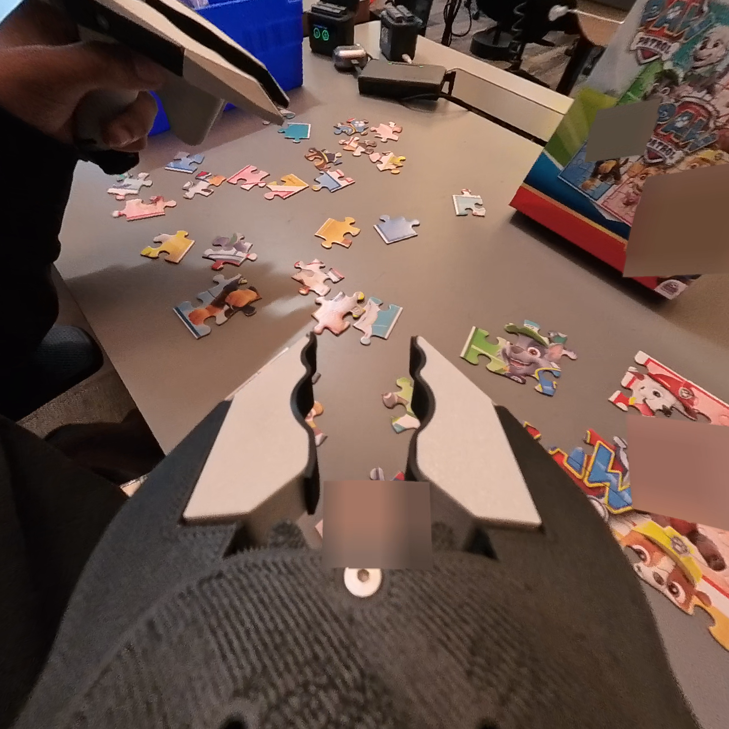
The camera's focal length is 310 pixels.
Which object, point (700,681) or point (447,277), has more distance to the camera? point (447,277)
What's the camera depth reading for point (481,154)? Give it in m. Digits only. 0.418
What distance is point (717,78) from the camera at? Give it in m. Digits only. 0.222
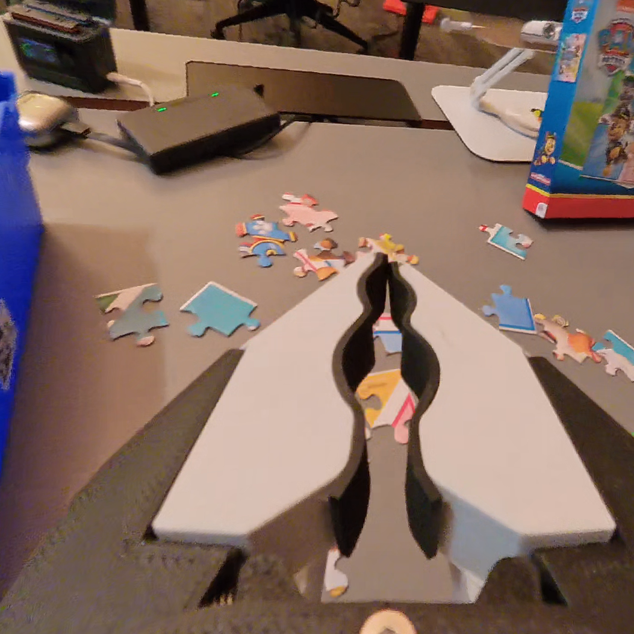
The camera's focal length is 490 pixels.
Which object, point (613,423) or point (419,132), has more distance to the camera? point (419,132)
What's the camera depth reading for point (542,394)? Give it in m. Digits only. 0.081
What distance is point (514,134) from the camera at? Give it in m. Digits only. 0.549
